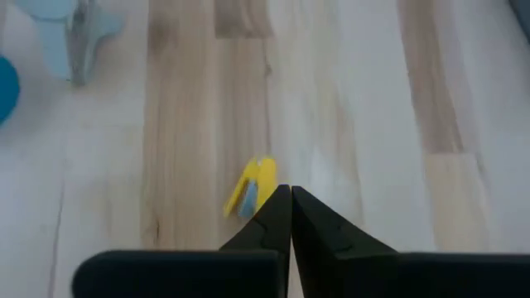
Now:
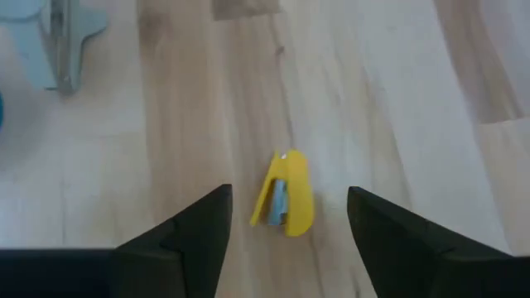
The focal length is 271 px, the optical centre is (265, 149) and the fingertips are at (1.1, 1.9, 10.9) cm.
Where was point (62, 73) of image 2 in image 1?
[77, 66]
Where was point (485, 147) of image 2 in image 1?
[430, 174]
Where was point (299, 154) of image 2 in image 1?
[271, 160]
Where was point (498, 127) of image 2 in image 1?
[443, 158]
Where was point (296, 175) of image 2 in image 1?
[266, 178]
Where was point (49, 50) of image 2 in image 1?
[69, 46]
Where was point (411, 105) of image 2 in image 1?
[373, 130]
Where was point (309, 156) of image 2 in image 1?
[281, 162]
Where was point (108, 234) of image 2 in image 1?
[100, 215]
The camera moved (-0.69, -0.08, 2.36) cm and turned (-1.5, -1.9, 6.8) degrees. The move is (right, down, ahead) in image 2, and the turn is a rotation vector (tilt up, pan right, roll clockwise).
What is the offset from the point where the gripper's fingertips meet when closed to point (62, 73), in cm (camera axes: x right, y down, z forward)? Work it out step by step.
Match in image 1: (77, 66)
Lens distortion: small
Without the rotation = (77, 66) rotated by (1.5, 1.9, -6.8) degrees = (80, 82)
Disparity in x = 80 - 62 = 18 px
Pixels from centre = 80 - 265 = -185 px
Depth = (focal length · move right - pixels from centre · move ahead) / disparity = (271 · (-0.69) - (-185) · 2.36) / 18 = (-186.99 - (-436.6)) / 18 = 249.61 / 18 = 13.9 cm
Right of the camera = (x - centre x) · depth / focal length = (62 - 265) · 13.9 / 271 = -10.4 cm
Down from the camera = (y - centre y) · depth / focal length = (73 - 149) · 13.9 / 271 = -3.9 cm
From the fingertips = (right, down, depth) - fingertips = (-10.4, -3.9, 13.9) - (1.1, 1.9, 10.9) = (-11.5, -5.8, 3.0) cm
Would the fingertips close on that exact spot? no
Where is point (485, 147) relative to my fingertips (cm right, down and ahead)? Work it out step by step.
Match in image 1: (430, 174)
Lens distortion: small
Without the rotation = (430, 174) rotated by (1.5, 1.9, -6.8) degrees = (444, 147)
Disparity in x = 444 - 485 = -41 px
Pixels from centre = 444 - 265 = 179 px
Depth = (focal length · move right - pixels from centre · move ahead) / disparity = (271 · (-0.69) - 179 · 2.36) / (-41) = (-186.99 - 422.44) / (-41) = -609.43 / (-41) = 14.9 cm
Right of the camera ≈ 12.3 cm
Down from the camera ≈ -0.1 cm
From the fingertips = (right, down, depth) - fingertips = (12.3, -0.1, 14.9) - (1.1, 1.9, 10.9) = (11.2, -2.0, 4.0) cm
Would the fingertips close on that exact spot? no
